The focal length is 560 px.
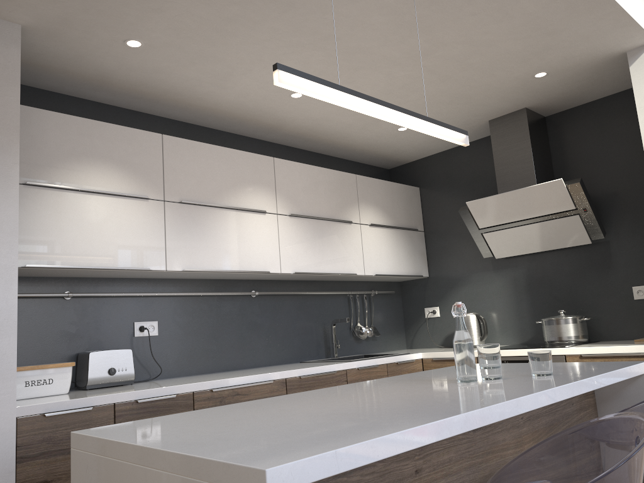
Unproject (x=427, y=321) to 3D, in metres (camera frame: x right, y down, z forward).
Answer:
(0.91, 0.68, 4.78)

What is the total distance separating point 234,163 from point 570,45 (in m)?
2.06

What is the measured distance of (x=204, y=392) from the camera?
281 cm

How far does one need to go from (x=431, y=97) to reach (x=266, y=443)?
3004 mm

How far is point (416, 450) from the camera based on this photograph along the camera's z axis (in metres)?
1.40

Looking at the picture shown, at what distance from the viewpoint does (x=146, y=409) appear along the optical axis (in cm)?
259

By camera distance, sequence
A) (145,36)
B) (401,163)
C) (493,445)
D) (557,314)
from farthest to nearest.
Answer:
(401,163) → (557,314) → (145,36) → (493,445)

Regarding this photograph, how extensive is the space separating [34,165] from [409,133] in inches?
104

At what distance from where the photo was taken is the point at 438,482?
1.45m

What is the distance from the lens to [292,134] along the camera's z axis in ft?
13.4

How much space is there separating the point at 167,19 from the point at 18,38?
65cm

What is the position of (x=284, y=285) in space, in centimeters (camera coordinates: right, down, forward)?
(-27, 32, 408)

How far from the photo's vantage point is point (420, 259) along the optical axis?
4.75m

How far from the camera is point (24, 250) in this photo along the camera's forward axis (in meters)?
2.60

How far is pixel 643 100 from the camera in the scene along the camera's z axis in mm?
3112

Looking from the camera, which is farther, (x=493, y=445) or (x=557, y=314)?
(x=557, y=314)

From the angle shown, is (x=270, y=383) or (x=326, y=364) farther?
(x=326, y=364)

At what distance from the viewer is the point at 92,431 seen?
1394 millimetres

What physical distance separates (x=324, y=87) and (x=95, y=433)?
114cm

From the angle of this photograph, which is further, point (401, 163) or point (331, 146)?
point (401, 163)

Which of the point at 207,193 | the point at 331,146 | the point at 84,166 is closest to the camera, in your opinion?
the point at 84,166

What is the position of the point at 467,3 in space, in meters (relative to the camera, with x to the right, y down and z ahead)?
(0.67, -1.10, 2.59)

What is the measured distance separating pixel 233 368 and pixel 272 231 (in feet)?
3.06
